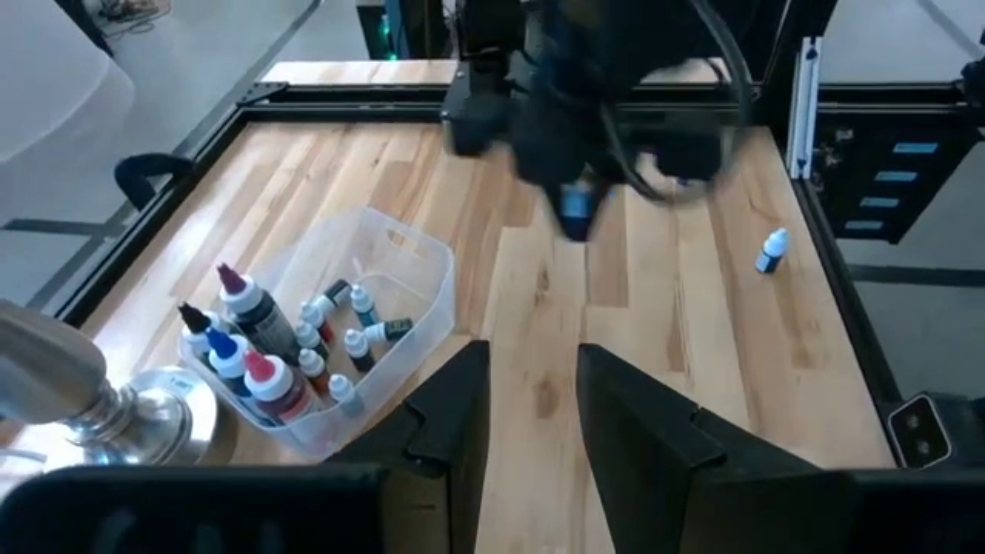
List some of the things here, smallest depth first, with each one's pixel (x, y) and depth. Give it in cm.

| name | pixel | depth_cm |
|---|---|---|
| white bottle pink cap | [268, 379] | 32.9 |
| dark paint bottle | [254, 311] | 38.0 |
| dark paint bottle | [356, 343] | 42.4 |
| dark paint bottle | [307, 336] | 42.7 |
| dark paint bottle | [391, 331] | 45.5 |
| blue paint bottle | [363, 305] | 46.4 |
| dark paint bottle | [337, 294] | 49.3 |
| clear plastic bin | [407, 271] | 52.3 |

